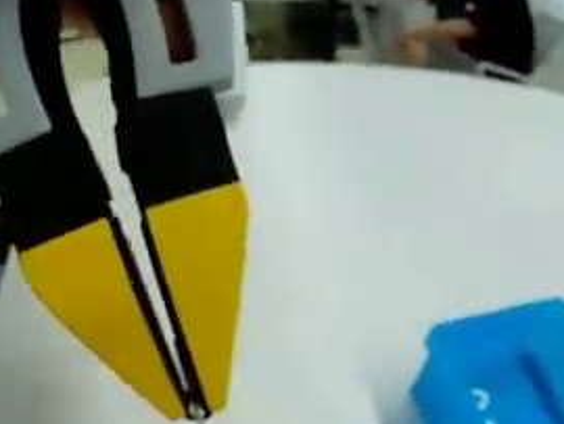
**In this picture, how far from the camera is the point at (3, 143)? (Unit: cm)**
7.9 centimetres from the camera.

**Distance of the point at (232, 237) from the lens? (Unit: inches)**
Maybe 3.5 inches.

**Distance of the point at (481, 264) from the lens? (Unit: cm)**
36.2 centimetres, roughly.

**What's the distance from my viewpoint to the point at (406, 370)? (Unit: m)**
0.269 metres, roughly.

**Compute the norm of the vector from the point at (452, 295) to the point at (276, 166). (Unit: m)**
Somewhere around 0.225 metres.

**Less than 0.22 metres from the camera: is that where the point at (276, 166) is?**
no

